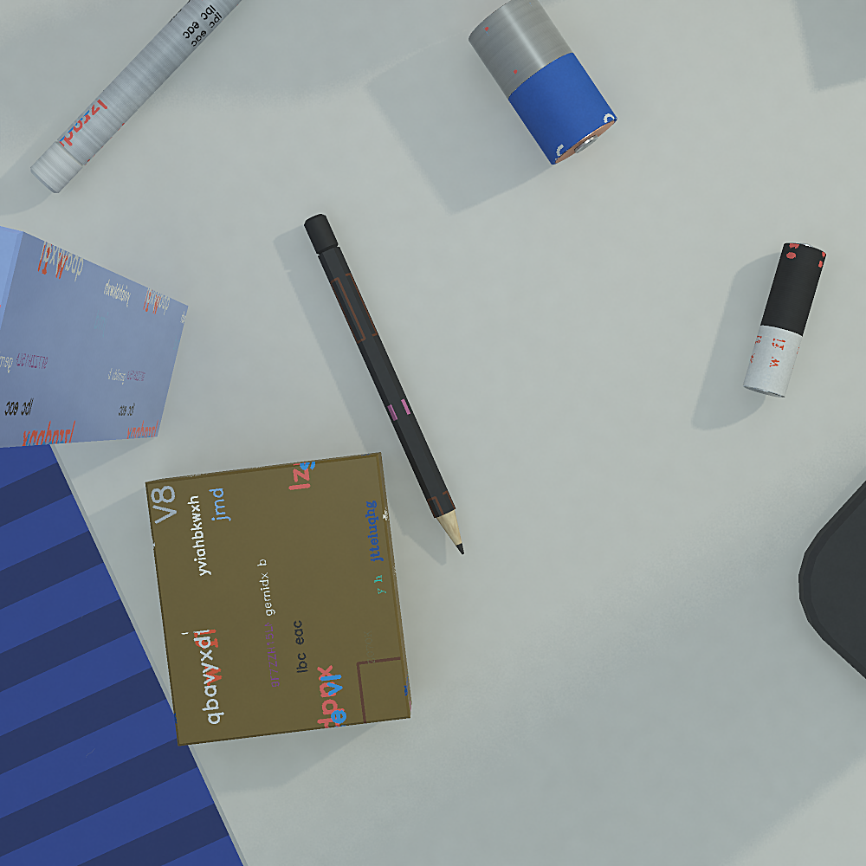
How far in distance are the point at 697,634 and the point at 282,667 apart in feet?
0.463

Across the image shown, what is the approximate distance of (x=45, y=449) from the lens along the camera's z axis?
44.22 inches

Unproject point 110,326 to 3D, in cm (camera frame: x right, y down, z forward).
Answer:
(-8.6, -2.9, 38.2)

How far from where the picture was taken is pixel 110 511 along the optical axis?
0.485m

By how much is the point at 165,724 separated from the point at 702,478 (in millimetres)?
740

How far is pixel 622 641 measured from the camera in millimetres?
485

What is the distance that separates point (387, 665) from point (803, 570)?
143 millimetres

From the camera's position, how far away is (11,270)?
11.41 inches

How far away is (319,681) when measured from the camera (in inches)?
18.05

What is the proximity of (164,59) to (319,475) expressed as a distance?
0.148m

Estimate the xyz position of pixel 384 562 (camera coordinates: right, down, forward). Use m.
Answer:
(-0.016, 0.042, 0.458)

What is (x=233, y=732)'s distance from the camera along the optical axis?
459 mm

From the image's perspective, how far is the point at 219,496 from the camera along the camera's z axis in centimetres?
45.8

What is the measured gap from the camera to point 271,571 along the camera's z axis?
0.458m
